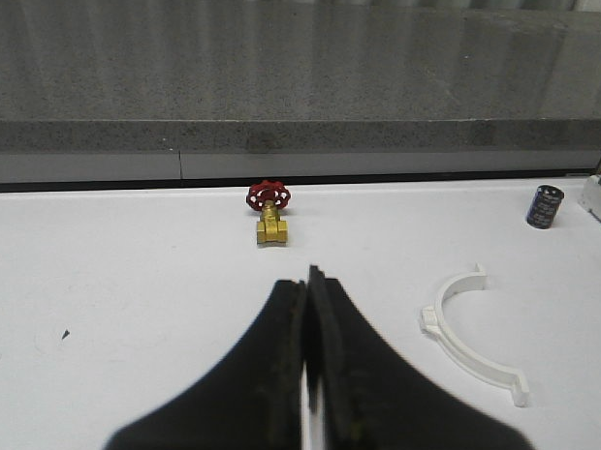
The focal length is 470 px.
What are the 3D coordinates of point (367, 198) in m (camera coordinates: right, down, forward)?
(0.087, -0.034, 0.608)

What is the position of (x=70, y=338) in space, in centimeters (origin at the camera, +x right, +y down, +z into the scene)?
(-19.9, 9.8, 42.2)

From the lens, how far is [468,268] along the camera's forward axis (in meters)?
0.509

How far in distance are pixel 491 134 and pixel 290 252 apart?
311 mm

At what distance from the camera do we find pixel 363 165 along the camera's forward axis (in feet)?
2.059

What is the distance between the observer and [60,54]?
709 millimetres

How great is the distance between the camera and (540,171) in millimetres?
662

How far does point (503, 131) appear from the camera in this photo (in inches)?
24.02

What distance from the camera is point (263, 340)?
0.090m

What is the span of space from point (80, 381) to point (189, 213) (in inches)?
9.15

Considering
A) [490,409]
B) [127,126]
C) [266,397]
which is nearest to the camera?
[266,397]

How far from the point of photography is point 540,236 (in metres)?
0.550

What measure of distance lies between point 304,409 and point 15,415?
0.265 metres

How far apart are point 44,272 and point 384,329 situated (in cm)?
33.9

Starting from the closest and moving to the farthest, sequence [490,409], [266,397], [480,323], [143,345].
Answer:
[266,397], [490,409], [143,345], [480,323]

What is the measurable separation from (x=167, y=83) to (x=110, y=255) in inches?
10.20

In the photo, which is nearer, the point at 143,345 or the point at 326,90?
the point at 143,345

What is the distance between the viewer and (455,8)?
3.409 ft

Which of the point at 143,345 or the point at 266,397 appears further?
the point at 143,345

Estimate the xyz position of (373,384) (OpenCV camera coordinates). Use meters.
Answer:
(0.011, 0.024, 0.074)

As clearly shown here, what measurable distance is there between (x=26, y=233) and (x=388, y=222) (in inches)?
16.03

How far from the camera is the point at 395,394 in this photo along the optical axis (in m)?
0.071

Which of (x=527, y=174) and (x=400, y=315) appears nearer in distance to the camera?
(x=400, y=315)
